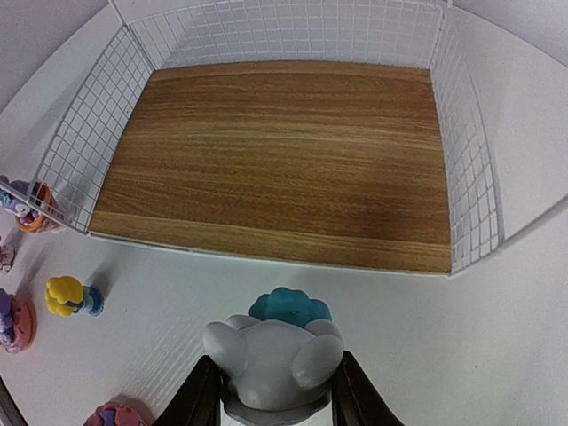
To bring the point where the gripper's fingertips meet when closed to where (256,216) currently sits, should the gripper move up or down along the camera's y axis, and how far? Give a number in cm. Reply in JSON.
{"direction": "up", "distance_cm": 5.0}

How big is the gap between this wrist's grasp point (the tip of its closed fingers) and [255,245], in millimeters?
118

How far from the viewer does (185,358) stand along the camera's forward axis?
7.73 inches

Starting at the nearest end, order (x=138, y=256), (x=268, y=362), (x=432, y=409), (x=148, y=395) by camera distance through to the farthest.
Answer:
1. (x=268, y=362)
2. (x=432, y=409)
3. (x=148, y=395)
4. (x=138, y=256)

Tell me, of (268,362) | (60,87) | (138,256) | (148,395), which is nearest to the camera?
(268,362)

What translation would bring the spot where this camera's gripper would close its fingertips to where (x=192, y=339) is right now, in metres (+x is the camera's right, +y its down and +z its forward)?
(-0.061, 0.038, 0.108)

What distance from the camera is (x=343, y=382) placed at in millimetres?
77

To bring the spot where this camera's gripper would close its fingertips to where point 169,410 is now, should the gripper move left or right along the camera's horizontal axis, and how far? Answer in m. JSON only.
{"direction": "left", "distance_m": 0.026}

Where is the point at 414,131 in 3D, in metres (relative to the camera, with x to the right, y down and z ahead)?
(0.109, -0.065, 0.221)

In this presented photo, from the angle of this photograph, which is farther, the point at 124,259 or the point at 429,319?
the point at 124,259

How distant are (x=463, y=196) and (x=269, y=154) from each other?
6.14 inches

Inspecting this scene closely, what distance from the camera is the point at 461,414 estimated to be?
15.2 cm

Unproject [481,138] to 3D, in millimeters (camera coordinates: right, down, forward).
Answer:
(177, -66, 219)

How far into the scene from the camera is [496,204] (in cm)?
12.5

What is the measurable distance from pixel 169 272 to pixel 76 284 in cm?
7.5

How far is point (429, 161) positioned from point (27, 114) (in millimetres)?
538

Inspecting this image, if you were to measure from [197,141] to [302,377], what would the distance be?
0.213m

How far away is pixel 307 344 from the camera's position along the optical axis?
0.087 meters

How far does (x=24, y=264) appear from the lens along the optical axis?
249 mm

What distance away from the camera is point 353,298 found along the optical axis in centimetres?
19.6

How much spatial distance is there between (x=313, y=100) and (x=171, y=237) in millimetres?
160

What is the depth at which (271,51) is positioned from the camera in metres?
0.264

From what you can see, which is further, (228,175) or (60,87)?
(60,87)

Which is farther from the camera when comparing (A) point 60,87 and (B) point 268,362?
(A) point 60,87

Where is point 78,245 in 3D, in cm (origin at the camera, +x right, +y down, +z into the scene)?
(-18.8, 3.0, 24.5)

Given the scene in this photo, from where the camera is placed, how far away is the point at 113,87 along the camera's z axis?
0.324m

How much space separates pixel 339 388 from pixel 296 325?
2.9cm
